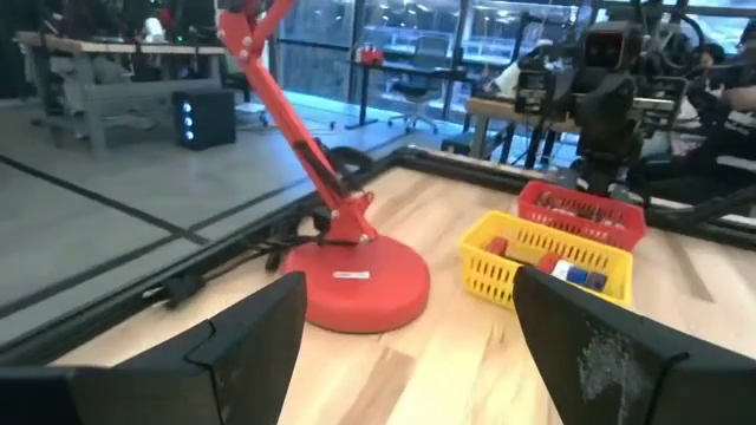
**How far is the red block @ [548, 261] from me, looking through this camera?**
40.8 centimetres.

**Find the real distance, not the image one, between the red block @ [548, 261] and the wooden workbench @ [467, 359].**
16.0 centimetres.

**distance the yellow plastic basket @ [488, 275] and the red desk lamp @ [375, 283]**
11.1 centimetres.

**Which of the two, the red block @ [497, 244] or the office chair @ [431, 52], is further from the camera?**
The office chair.

